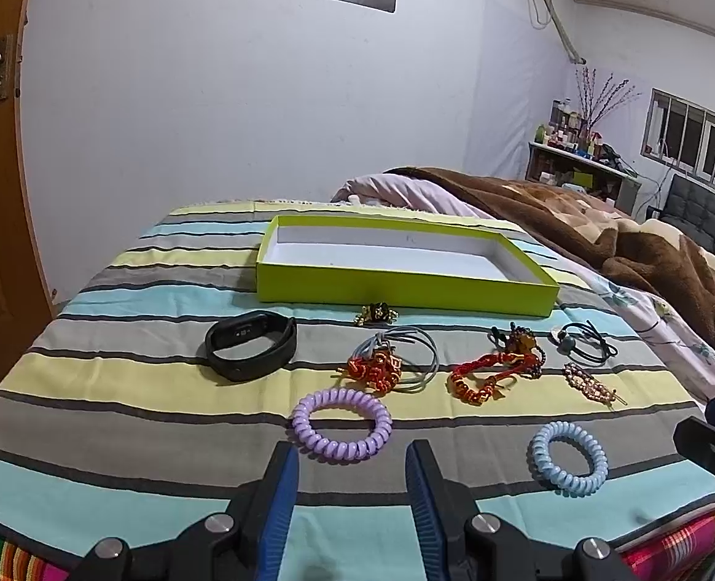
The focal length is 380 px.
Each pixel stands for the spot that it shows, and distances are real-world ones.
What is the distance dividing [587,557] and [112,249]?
1480 millimetres

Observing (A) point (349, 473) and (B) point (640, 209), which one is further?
(B) point (640, 209)

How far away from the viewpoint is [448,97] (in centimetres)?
174.1

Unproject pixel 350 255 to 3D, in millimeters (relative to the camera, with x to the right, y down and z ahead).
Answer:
(-8, -38, 410)

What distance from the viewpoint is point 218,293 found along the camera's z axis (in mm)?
314

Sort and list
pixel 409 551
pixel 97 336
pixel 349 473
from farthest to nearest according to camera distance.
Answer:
1. pixel 97 336
2. pixel 349 473
3. pixel 409 551

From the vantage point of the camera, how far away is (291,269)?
0.971ft

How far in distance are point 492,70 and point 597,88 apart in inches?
40.20

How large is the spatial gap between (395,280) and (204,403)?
17.7cm

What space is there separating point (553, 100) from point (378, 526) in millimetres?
2957

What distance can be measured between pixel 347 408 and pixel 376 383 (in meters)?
0.023

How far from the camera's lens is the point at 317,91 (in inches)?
54.15

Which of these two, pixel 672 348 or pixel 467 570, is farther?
pixel 672 348

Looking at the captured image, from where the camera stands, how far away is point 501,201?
0.821 m

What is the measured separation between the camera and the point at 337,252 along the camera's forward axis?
0.418 meters

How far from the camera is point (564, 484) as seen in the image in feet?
0.519

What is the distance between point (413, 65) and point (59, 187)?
1546 millimetres

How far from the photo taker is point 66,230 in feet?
3.415

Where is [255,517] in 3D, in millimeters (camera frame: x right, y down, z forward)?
(-24, 51, 73)

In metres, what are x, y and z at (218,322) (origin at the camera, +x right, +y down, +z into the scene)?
(-0.097, 0.021, 0.251)

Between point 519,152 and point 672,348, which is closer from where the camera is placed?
point 672,348

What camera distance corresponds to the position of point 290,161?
4.777 ft

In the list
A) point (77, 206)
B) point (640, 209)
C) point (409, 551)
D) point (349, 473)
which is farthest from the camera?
point (640, 209)
